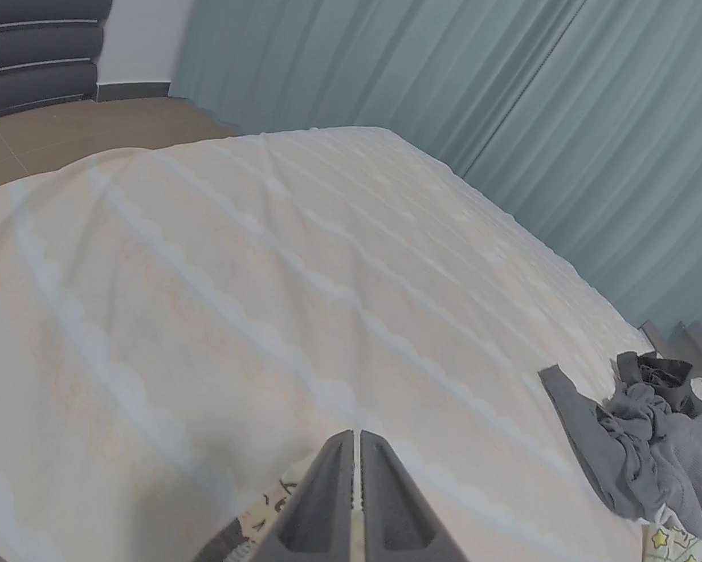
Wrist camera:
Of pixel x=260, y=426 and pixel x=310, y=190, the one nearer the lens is pixel x=260, y=426.
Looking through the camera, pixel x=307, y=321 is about 20 centimetres away.
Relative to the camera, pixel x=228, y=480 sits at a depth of 11 centimetres.
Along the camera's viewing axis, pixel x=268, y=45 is 116 centimetres out.
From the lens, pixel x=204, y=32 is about 118 centimetres away.
